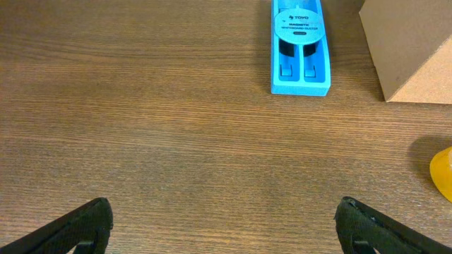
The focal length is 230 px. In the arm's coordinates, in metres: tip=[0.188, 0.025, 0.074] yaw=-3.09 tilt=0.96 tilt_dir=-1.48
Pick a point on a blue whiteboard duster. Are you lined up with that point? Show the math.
Blue whiteboard duster: at (300, 55)
Where the gripper would land, going straight down: (232, 228)
Error right in the picture ≈ 0.068 m
Error up in the picture ≈ 0.152 m
Picture right, in the arm's axes = (cos(yaw), sin(yaw)) = (cos(-3.09), sin(-3.09)) = (-0.999, -0.052)
Picture up, in the arm's axes = (-sin(yaw), cos(yaw)) = (0.052, -0.999)
Move = error right · picture right + error up · picture up = 0.068 · (-0.999, -0.052) + 0.152 · (0.052, -0.999) = (-0.060, -0.155) m
Target = tip + move = (0.188, 0.025) + (-0.060, -0.155) = (0.128, -0.130) m
Distance to move = √((-0.060)² + (-0.155)²) = 0.166 m
Lined up (within 0.02 m)? 0.166 ≥ 0.02, so no
